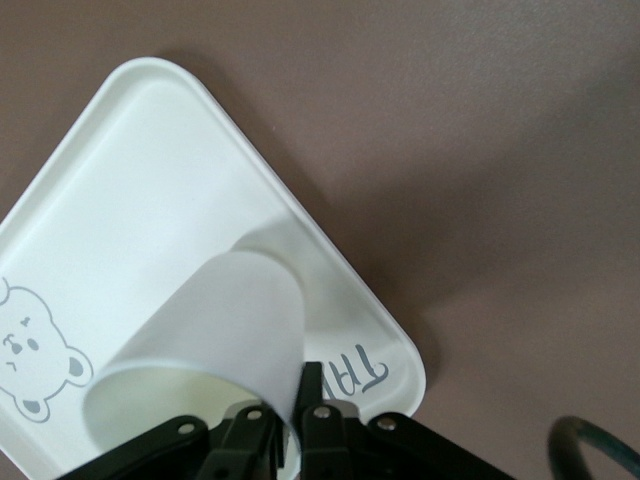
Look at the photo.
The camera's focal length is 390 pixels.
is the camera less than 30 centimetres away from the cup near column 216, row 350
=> yes
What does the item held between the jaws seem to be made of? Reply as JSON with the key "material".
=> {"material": "plastic"}
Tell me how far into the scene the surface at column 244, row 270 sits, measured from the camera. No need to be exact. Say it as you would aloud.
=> seventeen centimetres
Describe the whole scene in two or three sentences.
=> A black gripper holds the rim of a white cup that is tilted over a white tray with rounded corners. The tray has a grey bear drawing and some grey lettering, and it sits on a plain brown surface. Part of a dark cable shows in the bottom right corner.
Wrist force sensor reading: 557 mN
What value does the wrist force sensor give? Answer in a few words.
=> 557 mN
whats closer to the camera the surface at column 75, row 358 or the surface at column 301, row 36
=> the surface at column 301, row 36
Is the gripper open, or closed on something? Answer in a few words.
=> Closed on something
